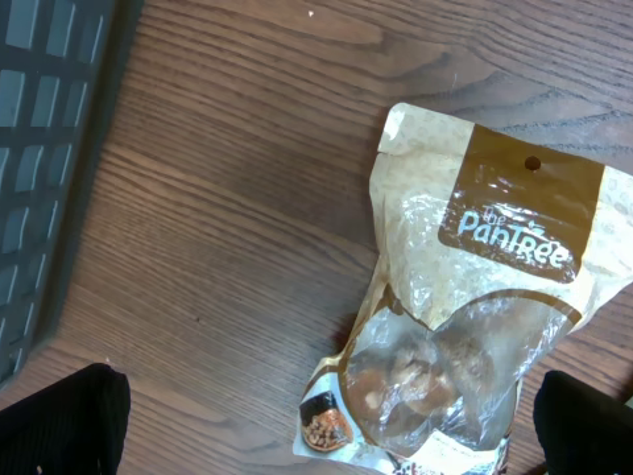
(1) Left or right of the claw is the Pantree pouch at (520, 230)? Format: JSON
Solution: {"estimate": "right"}
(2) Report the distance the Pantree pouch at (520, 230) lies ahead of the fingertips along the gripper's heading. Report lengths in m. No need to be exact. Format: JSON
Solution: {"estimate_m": 0.12}
